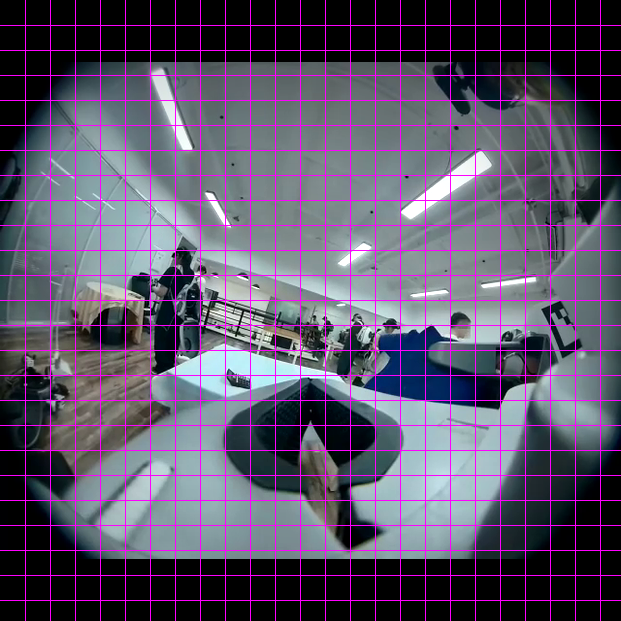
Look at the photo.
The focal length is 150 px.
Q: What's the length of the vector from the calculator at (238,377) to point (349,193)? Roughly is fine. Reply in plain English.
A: Just about 3.2 m.
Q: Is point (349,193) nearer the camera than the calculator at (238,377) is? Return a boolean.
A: false
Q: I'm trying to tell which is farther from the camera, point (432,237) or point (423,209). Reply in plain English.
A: The farther one is point (432,237).
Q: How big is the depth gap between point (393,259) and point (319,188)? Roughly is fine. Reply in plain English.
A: Estimated 1.2 m.
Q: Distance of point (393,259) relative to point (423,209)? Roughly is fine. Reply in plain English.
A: Around 2.6 m, point to point.
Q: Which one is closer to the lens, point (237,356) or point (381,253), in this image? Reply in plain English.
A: Point (237,356) is closest.
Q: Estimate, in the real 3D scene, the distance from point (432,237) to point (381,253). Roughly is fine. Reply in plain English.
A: ~1.5 m
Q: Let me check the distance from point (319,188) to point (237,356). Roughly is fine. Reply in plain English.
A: I'd say 3.1 m.
